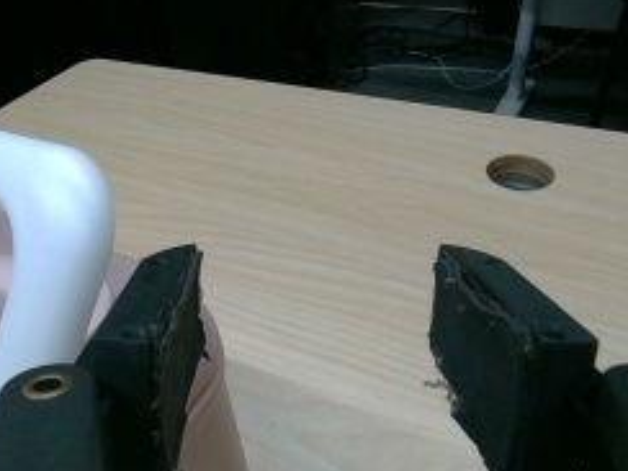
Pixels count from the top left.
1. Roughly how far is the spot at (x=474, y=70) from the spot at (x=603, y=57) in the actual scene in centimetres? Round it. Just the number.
39
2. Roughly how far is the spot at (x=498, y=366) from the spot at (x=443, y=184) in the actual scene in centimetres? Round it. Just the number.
38
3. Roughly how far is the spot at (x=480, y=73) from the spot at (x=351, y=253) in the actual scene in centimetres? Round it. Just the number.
171
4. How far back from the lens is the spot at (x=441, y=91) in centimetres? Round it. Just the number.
185
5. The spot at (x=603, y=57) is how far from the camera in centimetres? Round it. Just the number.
188
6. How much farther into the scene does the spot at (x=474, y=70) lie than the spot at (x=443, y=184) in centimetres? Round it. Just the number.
149
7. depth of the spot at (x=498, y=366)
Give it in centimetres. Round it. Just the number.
8
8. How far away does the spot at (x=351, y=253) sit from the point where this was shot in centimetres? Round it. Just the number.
39
